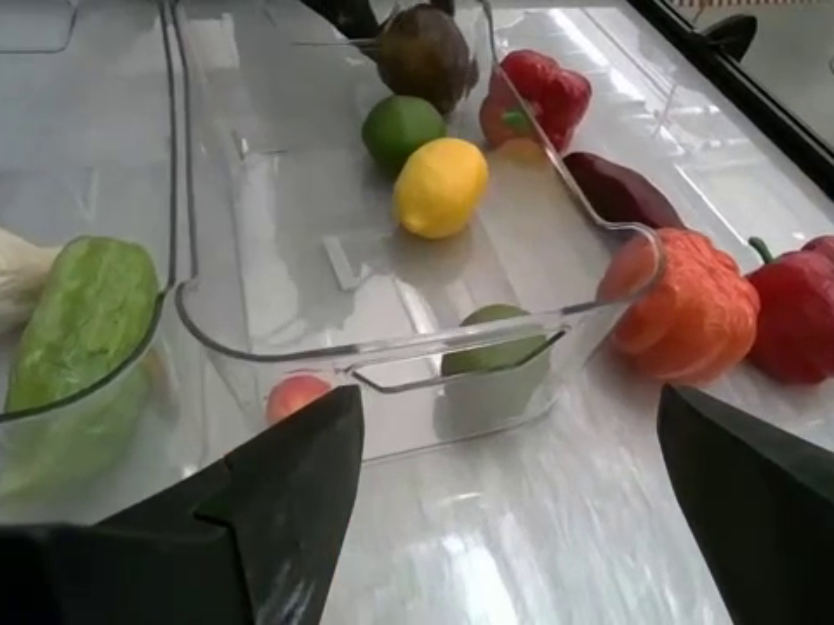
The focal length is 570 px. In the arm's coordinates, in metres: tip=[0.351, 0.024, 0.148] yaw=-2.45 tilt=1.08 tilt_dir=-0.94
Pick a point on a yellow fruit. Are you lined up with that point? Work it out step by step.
Yellow fruit: at (442, 179)
Going straight down, the gripper lands at: (442, 614)
Gap right in the picture ≈ -0.008 m
Gap up in the picture ≈ 0.208 m
Picture right, in the arm's axes = (cos(yaw), sin(yaw)) = (cos(-2.45), sin(-2.45)) = (-0.770, -0.638)
Picture up, in the arm's axes = (-sin(yaw), cos(yaw)) = (0.638, -0.770)
Move = gap right × picture right + gap up × picture up = -0.008 × (-0.770, -0.638) + 0.208 × (0.638, -0.770) = (0.139, -0.155) m
New position = tip + move = (0.351, 0.024) + (0.139, -0.155) = (0.490, -0.131) m
Distance to move = √(0.139² + (-0.155)²) = 0.208 m
Lined up (within 0.02 m)? 0.208 ≥ 0.02, so no
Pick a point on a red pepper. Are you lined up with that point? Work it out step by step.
Red pepper: at (820, 322)
Going straight down, the gripper lands at: (442, 614)
Gap right in the picture ≈ 0.187 m
Gap up in the picture ≈ 0.129 m
Picture right, in the arm's axes = (cos(yaw), sin(yaw)) = (cos(-2.45), sin(-2.45)) = (-0.770, -0.638)
Picture up, in the arm's axes = (-sin(yaw), cos(yaw)) = (0.638, -0.770)
Move = gap right × picture right + gap up × picture up = 0.187 × (-0.770, -0.638) + 0.129 × (0.638, -0.770) = (-0.062, -0.219) m
New position = tip + move = (0.351, 0.024) + (-0.062, -0.219) = (0.289, -0.195) m
Distance to move = √((-0.062)² + (-0.219)²) = 0.228 m
Lined up (within 0.02 m)? 0.228 ≥ 0.02, so no
